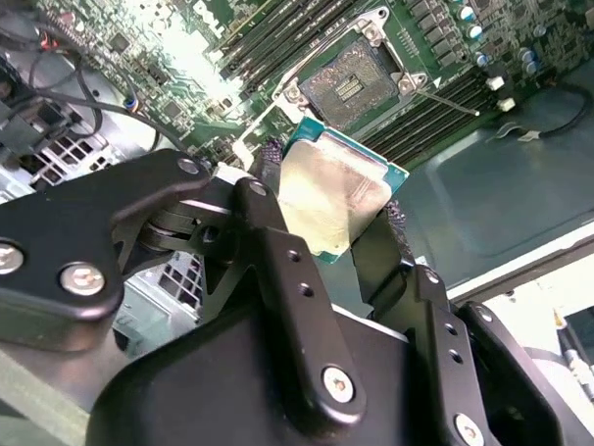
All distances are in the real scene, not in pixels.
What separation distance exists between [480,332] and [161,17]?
0.283 metres

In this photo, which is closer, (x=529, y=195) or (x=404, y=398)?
(x=404, y=398)

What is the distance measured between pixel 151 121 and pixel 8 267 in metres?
0.279

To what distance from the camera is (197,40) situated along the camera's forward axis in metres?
0.281

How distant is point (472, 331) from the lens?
109 millimetres

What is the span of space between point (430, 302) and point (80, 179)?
8.8 centimetres

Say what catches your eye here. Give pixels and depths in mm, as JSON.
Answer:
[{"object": "thin metal lever", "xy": [465, 108], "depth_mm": 302}, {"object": "cpu", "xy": [329, 201], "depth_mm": 146}]

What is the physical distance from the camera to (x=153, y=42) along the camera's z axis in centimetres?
28.2

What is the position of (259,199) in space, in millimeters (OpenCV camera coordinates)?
(-10, -6, 106)

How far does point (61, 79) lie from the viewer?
295 mm

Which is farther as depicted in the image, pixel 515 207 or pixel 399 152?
pixel 399 152

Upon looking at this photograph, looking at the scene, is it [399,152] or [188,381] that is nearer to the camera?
[188,381]

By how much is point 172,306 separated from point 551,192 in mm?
287

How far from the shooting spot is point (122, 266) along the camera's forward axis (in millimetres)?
90

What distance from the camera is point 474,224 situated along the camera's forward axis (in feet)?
0.816

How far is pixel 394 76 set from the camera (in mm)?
290

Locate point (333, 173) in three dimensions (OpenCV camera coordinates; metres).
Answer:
(0.013, -0.018, 0.139)

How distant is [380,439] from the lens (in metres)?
0.065
